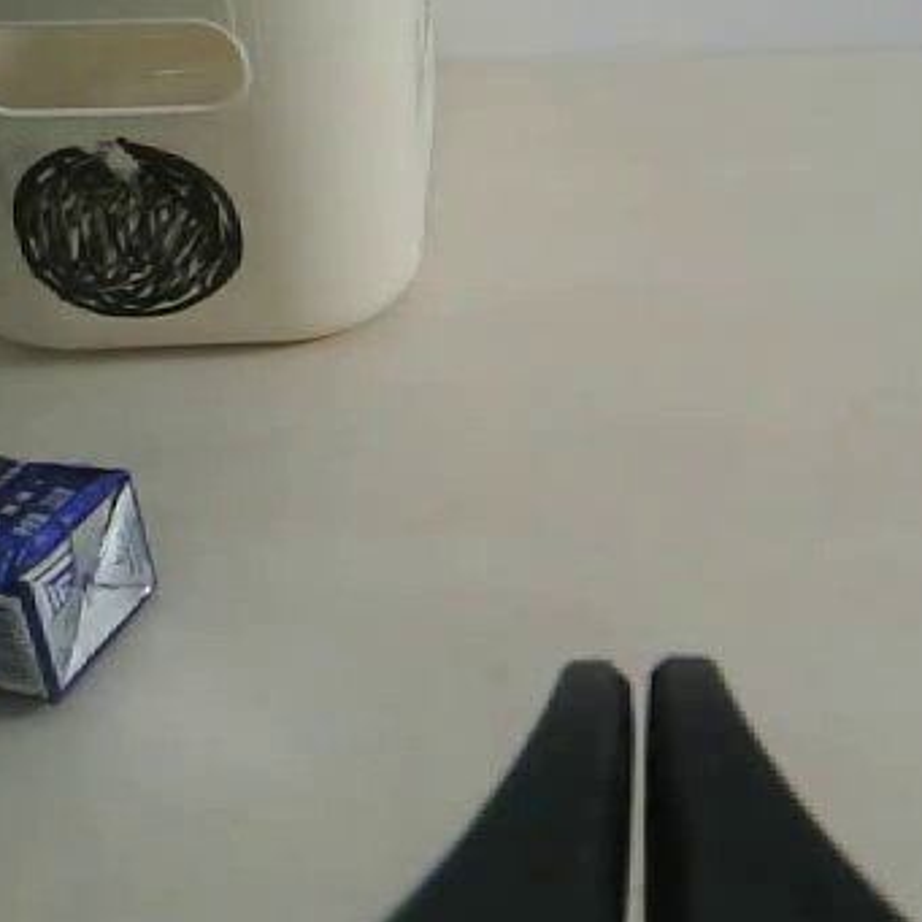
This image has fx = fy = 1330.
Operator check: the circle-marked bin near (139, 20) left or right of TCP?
Confirmed: left.

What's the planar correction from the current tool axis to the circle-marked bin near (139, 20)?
You'd move 0.142 m left and 0.039 m up.

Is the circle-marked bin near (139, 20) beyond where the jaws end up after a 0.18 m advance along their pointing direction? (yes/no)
Yes.

